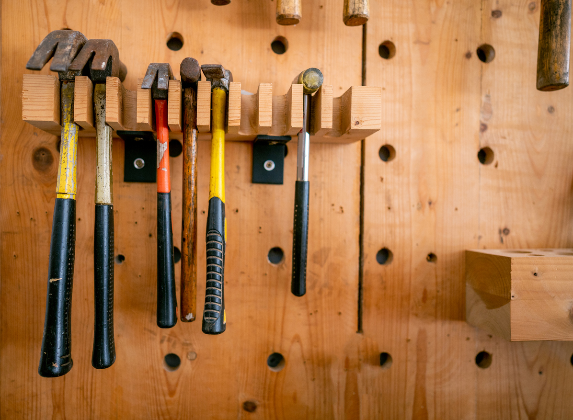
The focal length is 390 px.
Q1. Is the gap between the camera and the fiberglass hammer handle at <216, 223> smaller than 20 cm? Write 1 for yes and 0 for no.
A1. 0

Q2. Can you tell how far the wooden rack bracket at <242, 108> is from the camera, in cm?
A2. I'd estimate 41.2 cm.

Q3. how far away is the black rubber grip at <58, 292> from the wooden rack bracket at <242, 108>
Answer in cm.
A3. Estimated: 25.3 cm.

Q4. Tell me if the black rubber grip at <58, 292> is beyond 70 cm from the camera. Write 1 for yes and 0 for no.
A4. 0

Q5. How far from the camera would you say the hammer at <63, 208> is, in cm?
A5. Depth: 37.0 cm.

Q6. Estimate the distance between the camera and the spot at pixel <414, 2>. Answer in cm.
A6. Estimated at 49.6 cm.

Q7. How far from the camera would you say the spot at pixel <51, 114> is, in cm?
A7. Roughly 37.5 cm from the viewpoint.

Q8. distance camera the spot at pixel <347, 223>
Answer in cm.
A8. That's 48.7 cm.

